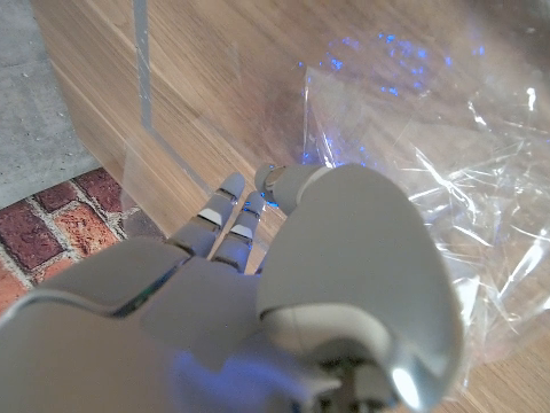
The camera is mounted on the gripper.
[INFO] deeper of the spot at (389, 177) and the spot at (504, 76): spot at (389, 177)
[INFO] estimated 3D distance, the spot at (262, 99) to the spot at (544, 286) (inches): 8.2
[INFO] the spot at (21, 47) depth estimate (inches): 15.5
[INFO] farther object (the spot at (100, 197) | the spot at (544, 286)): spot at (100, 197)
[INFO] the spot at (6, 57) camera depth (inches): 15.3
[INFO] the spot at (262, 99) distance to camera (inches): 7.7
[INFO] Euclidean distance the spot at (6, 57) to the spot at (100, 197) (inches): 8.9
